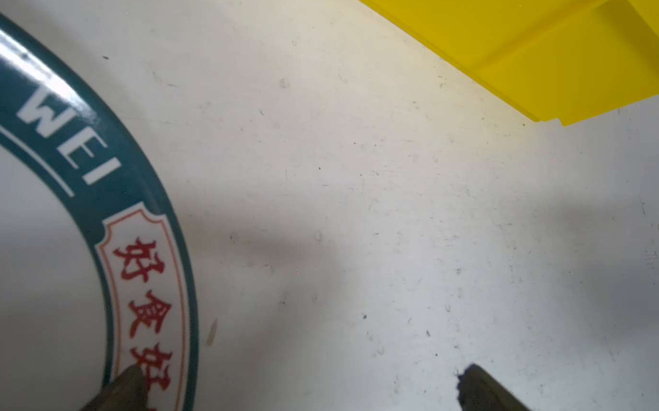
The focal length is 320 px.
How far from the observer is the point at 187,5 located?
0.434 feet

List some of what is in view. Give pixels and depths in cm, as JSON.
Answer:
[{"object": "yellow plastic bin", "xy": [541, 16], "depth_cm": 19.0}]

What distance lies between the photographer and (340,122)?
16.5 centimetres

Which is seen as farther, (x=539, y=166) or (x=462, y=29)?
(x=539, y=166)

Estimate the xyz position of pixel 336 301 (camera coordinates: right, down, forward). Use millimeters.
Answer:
(2, 39, 142)

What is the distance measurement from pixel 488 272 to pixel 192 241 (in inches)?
6.76

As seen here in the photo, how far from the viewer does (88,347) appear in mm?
91

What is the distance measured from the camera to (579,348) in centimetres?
23.9

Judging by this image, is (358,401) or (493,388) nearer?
(493,388)

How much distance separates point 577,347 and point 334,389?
0.198 metres

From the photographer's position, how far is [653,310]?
0.321 meters

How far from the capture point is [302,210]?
142 millimetres

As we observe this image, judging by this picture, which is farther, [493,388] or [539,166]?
[539,166]

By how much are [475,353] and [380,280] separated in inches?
2.83

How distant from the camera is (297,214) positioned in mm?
140

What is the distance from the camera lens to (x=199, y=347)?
108mm

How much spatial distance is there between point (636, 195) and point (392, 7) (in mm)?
348

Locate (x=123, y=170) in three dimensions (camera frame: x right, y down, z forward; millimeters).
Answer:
(-66, -11, 97)
